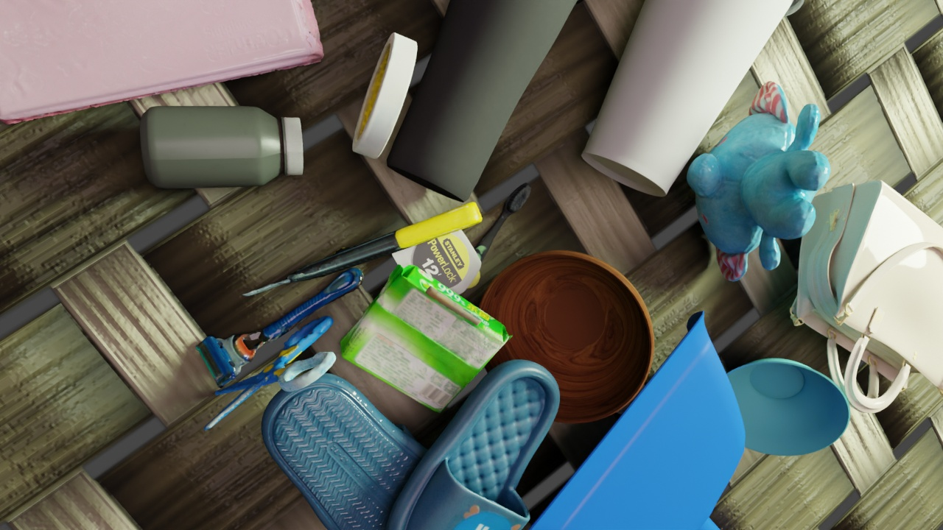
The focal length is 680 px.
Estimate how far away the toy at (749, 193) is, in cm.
58.2
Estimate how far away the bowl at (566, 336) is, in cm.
57.8
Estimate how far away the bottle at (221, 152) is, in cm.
50.0
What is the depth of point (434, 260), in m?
0.559
